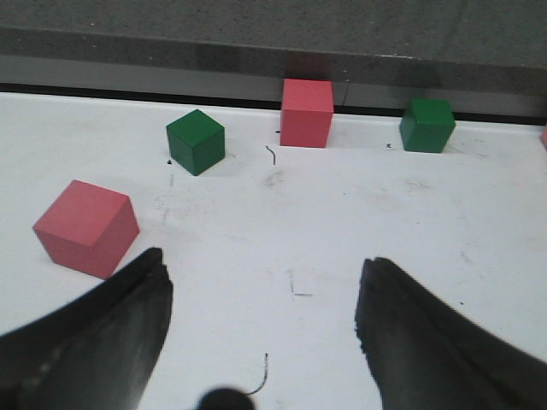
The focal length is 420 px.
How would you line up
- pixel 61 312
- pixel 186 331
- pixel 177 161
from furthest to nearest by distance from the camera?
pixel 177 161 > pixel 186 331 > pixel 61 312

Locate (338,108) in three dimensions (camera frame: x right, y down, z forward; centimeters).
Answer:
(9.0, -10.9, 58.9)

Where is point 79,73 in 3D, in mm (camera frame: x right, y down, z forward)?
(-257, -148, 556)

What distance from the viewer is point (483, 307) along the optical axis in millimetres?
409

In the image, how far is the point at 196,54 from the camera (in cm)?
52.2

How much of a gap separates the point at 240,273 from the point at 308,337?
0.291ft

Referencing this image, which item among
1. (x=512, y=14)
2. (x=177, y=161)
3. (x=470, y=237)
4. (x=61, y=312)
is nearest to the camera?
(x=61, y=312)

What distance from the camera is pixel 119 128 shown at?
1.765ft

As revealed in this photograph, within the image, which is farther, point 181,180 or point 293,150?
point 293,150

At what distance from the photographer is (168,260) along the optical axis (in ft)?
1.377

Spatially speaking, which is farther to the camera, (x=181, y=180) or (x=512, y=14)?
(x=512, y=14)

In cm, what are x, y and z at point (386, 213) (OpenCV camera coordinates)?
(12.8, 3.2, 47.5)

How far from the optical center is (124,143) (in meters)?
0.522

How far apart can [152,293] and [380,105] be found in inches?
20.92

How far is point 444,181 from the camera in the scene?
0.513 meters

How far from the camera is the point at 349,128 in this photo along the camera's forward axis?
0.566 metres

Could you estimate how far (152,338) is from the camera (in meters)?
0.103

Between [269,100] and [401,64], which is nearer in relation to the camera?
[401,64]

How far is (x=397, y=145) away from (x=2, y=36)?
509 millimetres

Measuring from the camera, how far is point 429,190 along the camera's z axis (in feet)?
1.647

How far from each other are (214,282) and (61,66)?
1.175ft

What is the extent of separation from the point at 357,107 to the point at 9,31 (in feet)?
1.469

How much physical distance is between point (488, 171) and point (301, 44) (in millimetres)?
282
